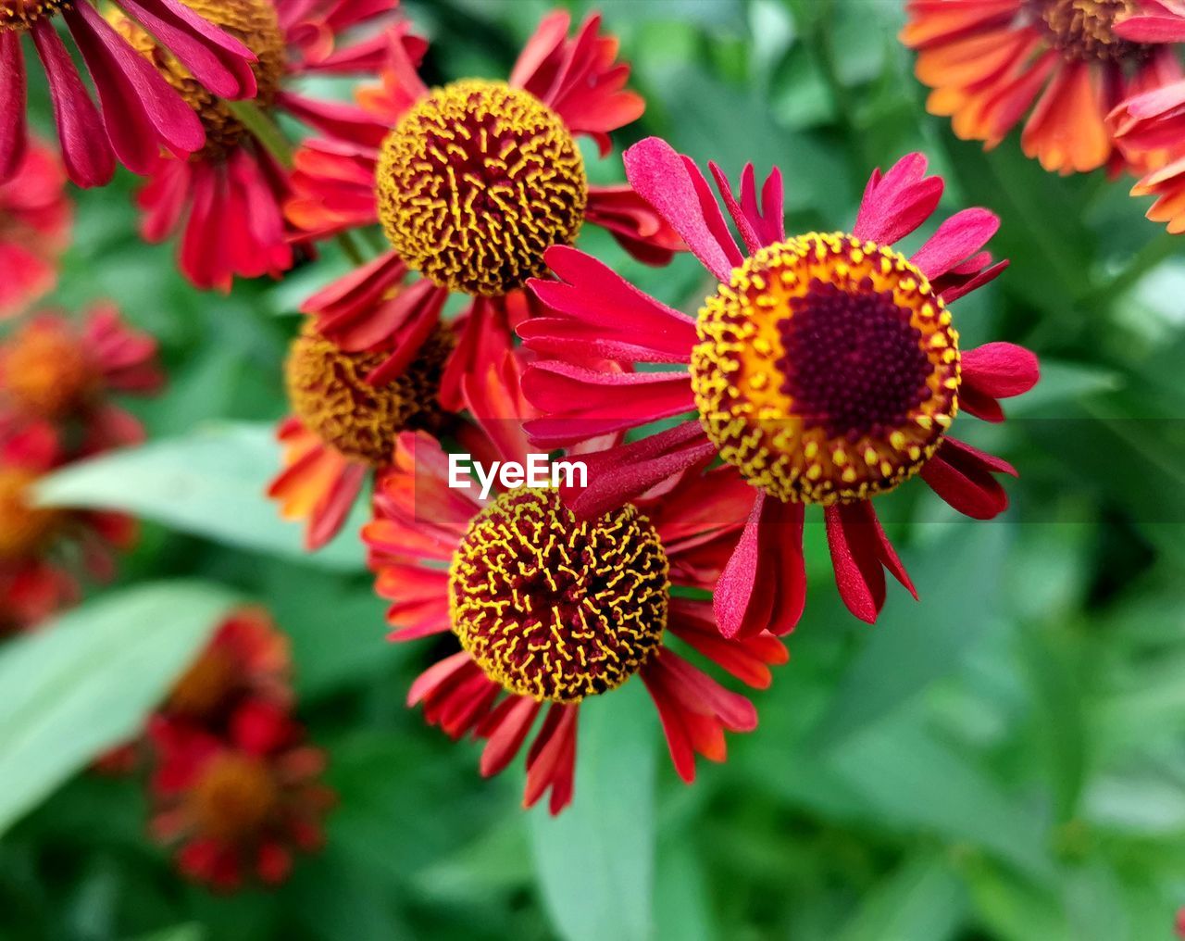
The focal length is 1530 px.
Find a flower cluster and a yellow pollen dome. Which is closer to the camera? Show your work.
Flower cluster: at (231, 762), depth ≈ 22.3 cm
Yellow pollen dome: at (826, 370), depth ≈ 10.5 cm
Compare the depths: 10.5 < 22.3
Closer to the camera: yellow pollen dome
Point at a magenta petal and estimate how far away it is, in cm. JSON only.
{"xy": [74, 113], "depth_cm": 12.0}
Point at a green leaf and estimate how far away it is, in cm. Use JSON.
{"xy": [202, 492], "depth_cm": 18.3}
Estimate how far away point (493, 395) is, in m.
0.124
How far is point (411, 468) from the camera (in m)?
0.127
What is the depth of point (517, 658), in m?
0.119
